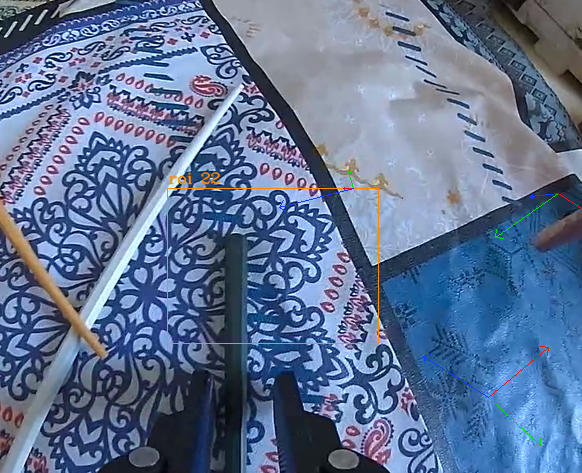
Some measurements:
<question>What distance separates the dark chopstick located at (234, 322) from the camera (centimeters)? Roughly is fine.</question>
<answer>13</answer>
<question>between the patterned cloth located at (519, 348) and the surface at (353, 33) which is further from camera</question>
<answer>surface at (353, 33)</answer>
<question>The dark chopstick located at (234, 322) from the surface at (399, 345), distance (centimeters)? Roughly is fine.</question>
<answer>6</answer>
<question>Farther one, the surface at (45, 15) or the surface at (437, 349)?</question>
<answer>surface at (45, 15)</answer>
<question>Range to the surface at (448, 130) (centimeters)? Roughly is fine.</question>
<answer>19</answer>
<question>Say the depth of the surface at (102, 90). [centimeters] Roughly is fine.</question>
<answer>15</answer>
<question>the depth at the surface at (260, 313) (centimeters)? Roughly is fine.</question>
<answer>13</answer>
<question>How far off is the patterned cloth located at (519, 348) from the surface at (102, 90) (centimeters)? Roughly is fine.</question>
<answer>22</answer>
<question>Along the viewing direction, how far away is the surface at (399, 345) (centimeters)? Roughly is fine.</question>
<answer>14</answer>
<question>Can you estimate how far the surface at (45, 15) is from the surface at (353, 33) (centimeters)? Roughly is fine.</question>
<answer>18</answer>
